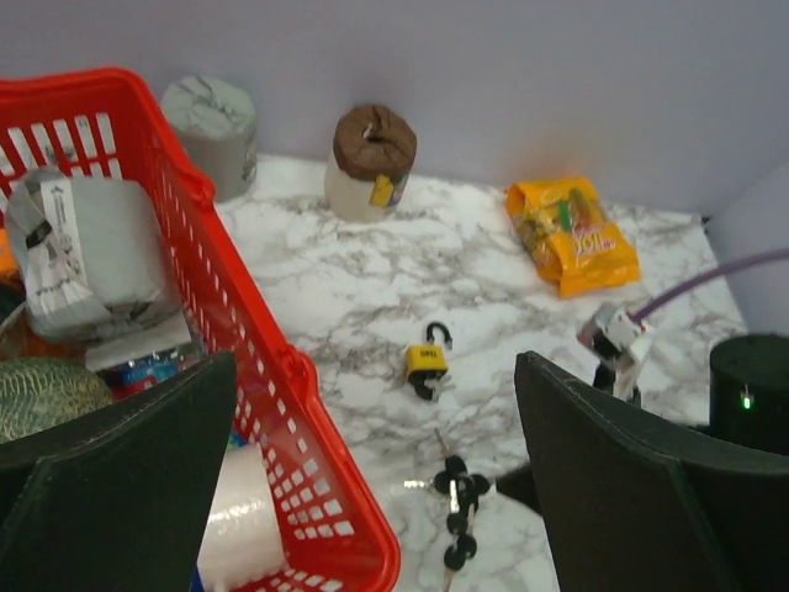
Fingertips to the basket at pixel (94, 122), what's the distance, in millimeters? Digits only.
396
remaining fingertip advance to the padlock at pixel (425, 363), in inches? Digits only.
9.2
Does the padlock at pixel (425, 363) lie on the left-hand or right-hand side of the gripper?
right
